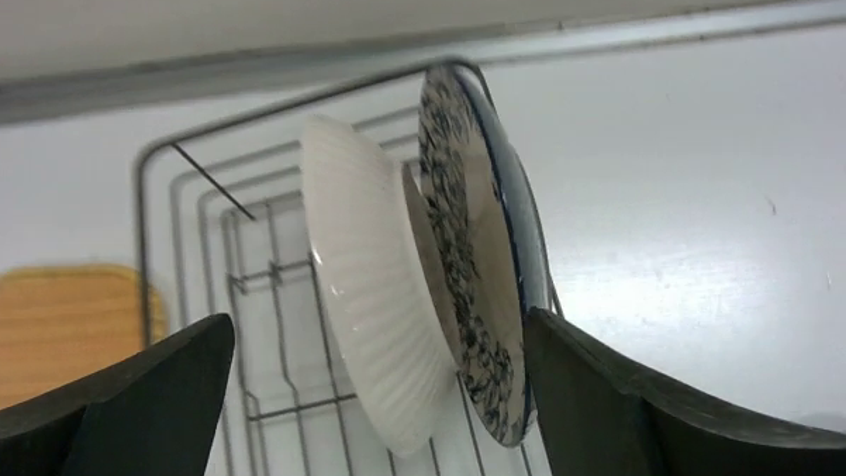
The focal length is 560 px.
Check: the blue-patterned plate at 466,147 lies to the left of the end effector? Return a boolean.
False
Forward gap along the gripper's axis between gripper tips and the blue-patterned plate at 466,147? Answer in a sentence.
Looking down the gripper's axis, the fingertips are behind the blue-patterned plate at 466,147 by 6.9 inches.
